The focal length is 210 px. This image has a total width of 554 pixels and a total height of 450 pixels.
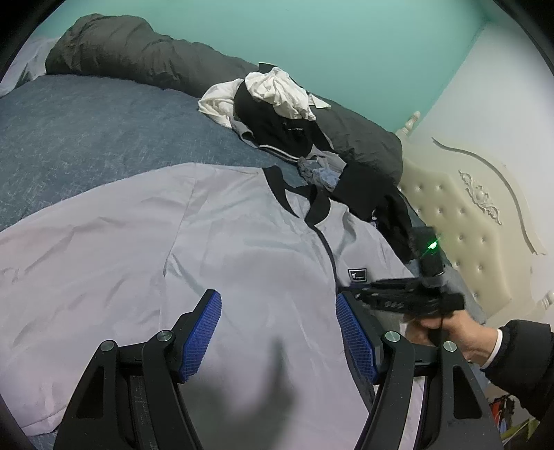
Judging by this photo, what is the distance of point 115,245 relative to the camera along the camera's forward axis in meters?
0.145

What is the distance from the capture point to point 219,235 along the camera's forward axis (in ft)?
0.721

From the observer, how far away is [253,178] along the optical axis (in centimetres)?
34.7

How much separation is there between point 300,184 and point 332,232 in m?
0.183

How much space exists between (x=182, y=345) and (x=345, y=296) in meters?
0.081

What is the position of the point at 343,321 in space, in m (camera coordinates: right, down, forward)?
(0.034, 0.042, 0.097)

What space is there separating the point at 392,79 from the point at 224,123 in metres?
1.100

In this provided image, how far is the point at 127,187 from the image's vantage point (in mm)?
184

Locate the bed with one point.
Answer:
(69, 132)

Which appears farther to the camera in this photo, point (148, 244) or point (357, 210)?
point (357, 210)

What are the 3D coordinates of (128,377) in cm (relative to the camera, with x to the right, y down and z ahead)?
(-5.9, 5.6, 5.5)

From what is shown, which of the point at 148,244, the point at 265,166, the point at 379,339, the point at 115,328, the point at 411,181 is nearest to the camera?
the point at 379,339

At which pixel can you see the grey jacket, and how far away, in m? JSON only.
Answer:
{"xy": [215, 249], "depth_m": 0.204}

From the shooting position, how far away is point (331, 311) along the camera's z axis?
0.245m

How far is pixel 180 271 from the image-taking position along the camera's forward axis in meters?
0.166

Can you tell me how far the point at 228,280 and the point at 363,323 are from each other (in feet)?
0.440

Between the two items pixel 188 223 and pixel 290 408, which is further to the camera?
pixel 188 223

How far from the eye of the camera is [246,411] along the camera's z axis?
0.117 meters

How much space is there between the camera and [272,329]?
0.594ft
